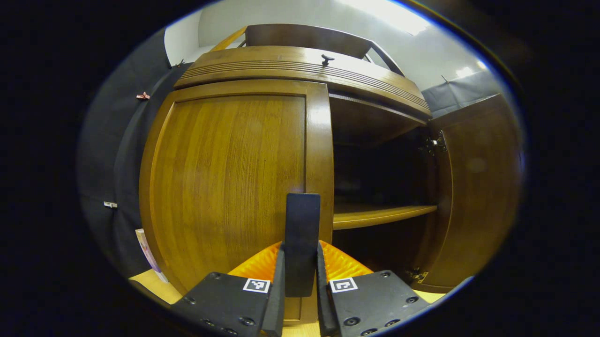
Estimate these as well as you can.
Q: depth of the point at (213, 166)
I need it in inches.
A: From the viewpoint of this photo, the point at (213, 166) is 5.8 inches away.
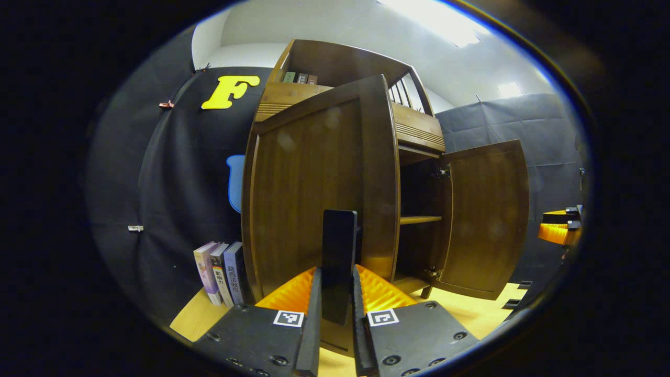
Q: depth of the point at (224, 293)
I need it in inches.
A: From the viewpoint of this photo, the point at (224, 293) is 13.5 inches away.
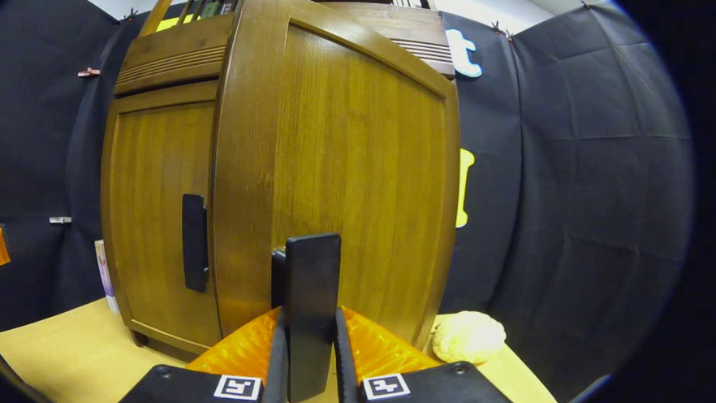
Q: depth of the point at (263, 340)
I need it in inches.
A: From the viewpoint of this photo, the point at (263, 340) is 3.8 inches away.
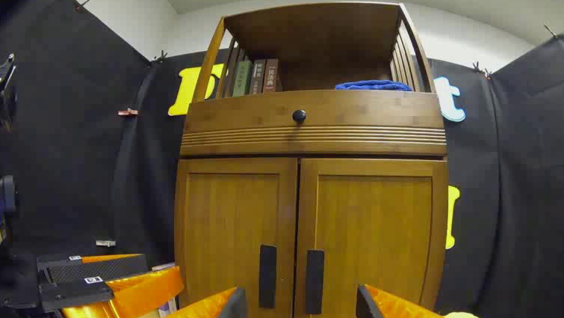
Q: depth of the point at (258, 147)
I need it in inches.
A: From the viewpoint of this photo, the point at (258, 147) is 17.8 inches away.
